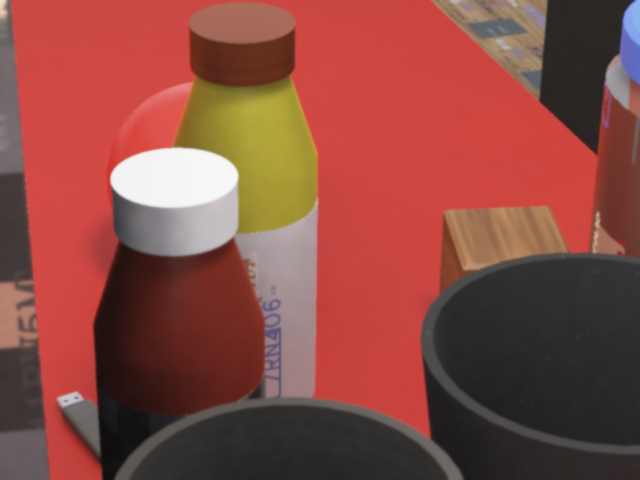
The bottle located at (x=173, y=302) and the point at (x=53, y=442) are 15.0 cm apart.
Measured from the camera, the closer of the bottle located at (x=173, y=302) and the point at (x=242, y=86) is the bottle located at (x=173, y=302).
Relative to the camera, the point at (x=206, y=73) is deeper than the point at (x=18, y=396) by 17.6 cm.
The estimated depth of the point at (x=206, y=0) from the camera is 86.5 cm.
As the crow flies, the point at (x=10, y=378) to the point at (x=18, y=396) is 0.4 cm.
